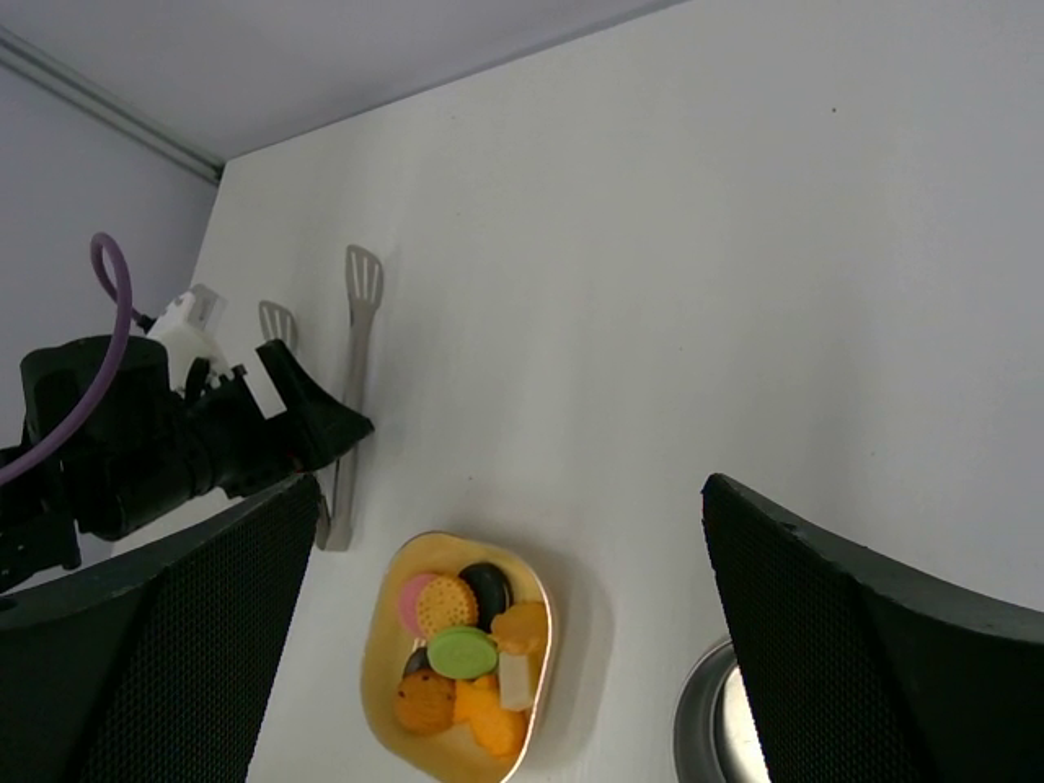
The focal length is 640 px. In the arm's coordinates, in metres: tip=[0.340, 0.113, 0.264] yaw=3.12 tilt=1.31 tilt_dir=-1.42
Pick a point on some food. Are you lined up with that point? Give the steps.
Food: pixel (426, 697)
Where the gripper would land if lowered vertically: (765, 579)
Gap right in the picture ≈ -0.222 m
Gap up in the picture ≈ -0.064 m
Picture right, in the arm's axes = (cos(yaw), sin(yaw)) = (cos(3.12), sin(3.12)) = (-1.000, 0.022)
Picture up, in the arm's axes = (-sin(yaw), cos(yaw)) = (-0.022, -1.000)
Move = gap right × picture right + gap up × picture up = -0.222 × (-1.000, 0.022) + (-0.064) × (-0.022, -1.000) = (0.223, 0.059) m
Goal = tip + move = (0.340, 0.113) + (0.223, 0.059) = (0.563, 0.172) m
Length of the move = √(0.223² + 0.059²) = 0.231 m
Lined up (within 0.02 m)? 0.231 ≥ 0.02, so no
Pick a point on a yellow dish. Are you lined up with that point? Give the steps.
Yellow dish: pixel (451, 757)
Where the gripper would land if lowered vertically: (765, 579)
Gap right in the picture ≈ -0.203 m
Gap up in the picture ≈ -0.098 m
Picture right, in the arm's axes = (cos(yaw), sin(yaw)) = (cos(3.12), sin(3.12)) = (-1.000, 0.022)
Picture up, in the arm's axes = (-sin(yaw), cos(yaw)) = (-0.022, -1.000)
Move = gap right × picture right + gap up × picture up = -0.203 × (-1.000, 0.022) + (-0.098) × (-0.022, -1.000) = (0.205, 0.094) m
Goal = tip + move = (0.340, 0.113) + (0.205, 0.094) = (0.545, 0.207) m
Length of the move = √(0.205² + 0.094²) = 0.226 m
Lined up (within 0.02 m)? 0.226 ≥ 0.02, so no
